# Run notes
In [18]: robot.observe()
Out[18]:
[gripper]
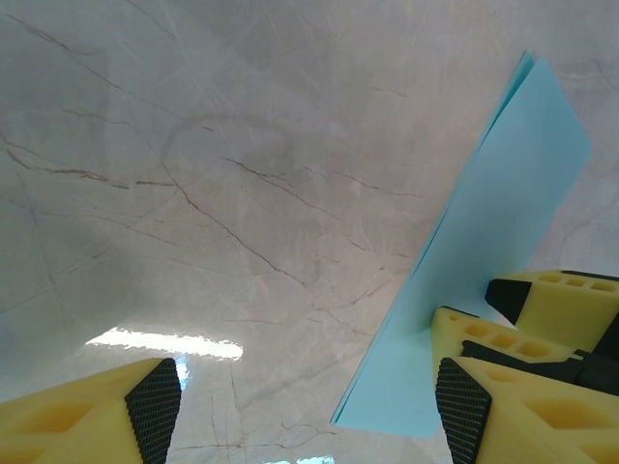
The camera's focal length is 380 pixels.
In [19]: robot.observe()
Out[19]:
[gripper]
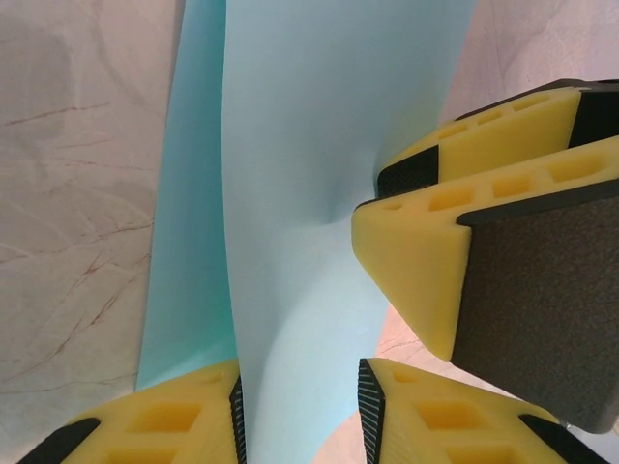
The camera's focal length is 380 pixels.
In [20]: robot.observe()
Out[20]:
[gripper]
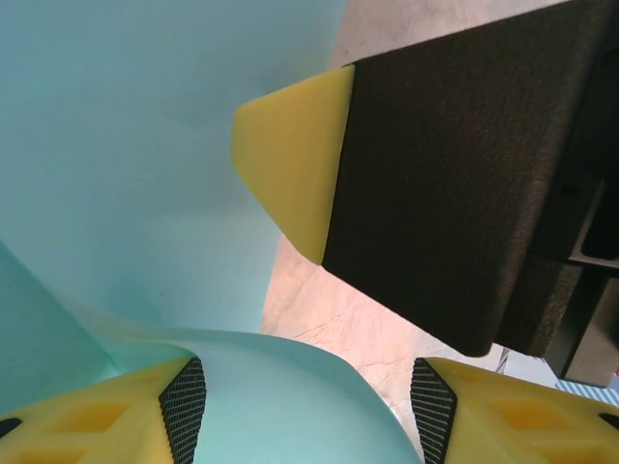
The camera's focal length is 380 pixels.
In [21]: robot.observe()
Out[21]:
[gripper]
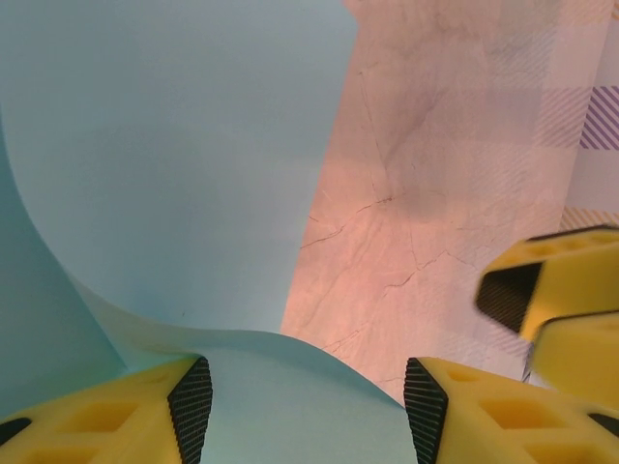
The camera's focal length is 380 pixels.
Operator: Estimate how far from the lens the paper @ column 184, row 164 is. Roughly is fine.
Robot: About 95 millimeters from the camera.
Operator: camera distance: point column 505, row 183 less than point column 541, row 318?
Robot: nope
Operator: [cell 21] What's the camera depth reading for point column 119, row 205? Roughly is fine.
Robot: Point column 119, row 205 sits about 86 millimeters away.
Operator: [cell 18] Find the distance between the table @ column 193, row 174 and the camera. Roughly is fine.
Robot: The table @ column 193, row 174 sits about 104 millimeters away.
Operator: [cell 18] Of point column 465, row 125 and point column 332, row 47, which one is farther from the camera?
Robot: Point column 465, row 125 is the farther one.
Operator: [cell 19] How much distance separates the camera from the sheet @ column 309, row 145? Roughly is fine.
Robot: The camera is 100 millimeters from the sheet @ column 309, row 145.
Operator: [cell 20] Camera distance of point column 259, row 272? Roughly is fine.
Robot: Roughly 129 millimeters from the viewpoint.
